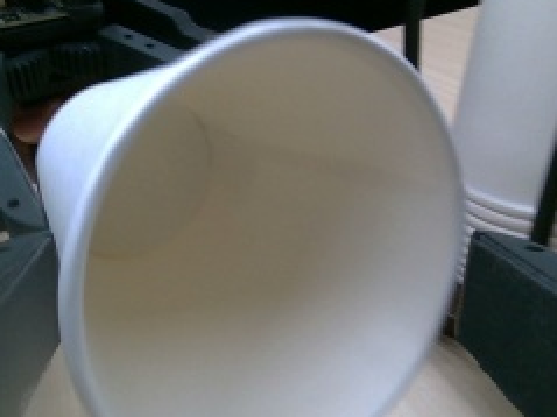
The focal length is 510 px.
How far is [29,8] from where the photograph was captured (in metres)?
0.172

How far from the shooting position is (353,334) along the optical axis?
0.314ft

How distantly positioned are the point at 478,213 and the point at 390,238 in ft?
0.372

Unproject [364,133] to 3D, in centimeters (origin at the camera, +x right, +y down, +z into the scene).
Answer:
(1.4, -1.2, 8.5)

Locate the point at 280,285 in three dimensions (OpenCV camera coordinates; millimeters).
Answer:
(0, 17, 111)

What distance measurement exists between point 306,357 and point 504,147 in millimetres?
119

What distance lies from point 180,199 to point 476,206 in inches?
4.36

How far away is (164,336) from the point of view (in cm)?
10.1

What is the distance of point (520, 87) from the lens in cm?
17.0

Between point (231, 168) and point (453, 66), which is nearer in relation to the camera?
point (231, 168)

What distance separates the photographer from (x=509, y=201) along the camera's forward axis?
0.605 ft

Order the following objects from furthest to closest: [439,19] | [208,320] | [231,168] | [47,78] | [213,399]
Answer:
[439,19] > [47,78] > [231,168] > [208,320] > [213,399]

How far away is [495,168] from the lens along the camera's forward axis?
18.5 cm

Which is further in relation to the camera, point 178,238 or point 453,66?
point 453,66

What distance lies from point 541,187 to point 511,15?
0.176 ft

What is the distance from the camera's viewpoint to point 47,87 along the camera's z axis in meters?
0.176

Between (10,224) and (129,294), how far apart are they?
0.035 metres

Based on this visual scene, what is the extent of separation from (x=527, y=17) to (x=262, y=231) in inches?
4.20

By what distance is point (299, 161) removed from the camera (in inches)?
4.13

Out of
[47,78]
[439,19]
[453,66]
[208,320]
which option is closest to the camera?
[208,320]

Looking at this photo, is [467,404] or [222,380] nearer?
[222,380]

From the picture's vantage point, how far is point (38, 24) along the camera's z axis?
16.7 centimetres

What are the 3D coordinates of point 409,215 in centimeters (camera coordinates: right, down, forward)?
(2.2, 0.1, 8.9)
